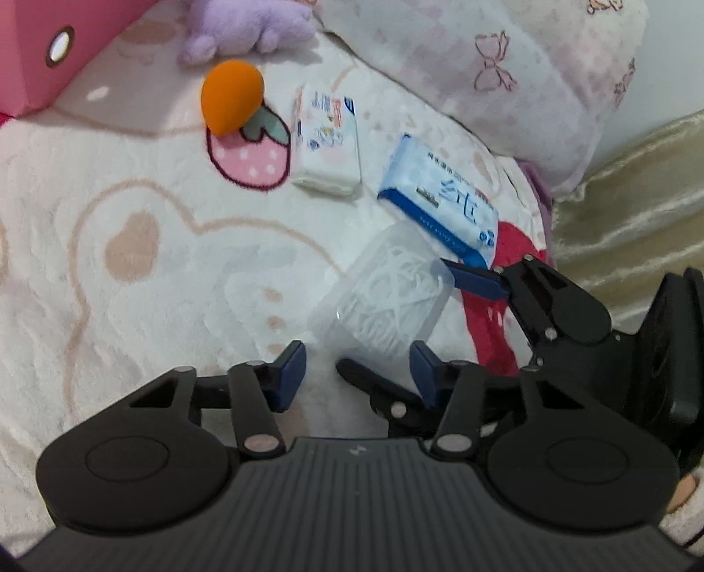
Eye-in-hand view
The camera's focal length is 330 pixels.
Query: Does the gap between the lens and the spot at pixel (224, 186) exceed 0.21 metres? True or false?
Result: false
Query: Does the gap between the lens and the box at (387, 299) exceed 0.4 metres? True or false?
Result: false
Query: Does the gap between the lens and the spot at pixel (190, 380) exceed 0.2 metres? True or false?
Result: false
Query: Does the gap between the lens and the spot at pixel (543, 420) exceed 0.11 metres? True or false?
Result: false
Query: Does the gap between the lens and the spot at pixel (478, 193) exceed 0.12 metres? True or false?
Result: true
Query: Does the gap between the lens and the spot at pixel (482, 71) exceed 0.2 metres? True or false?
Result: true
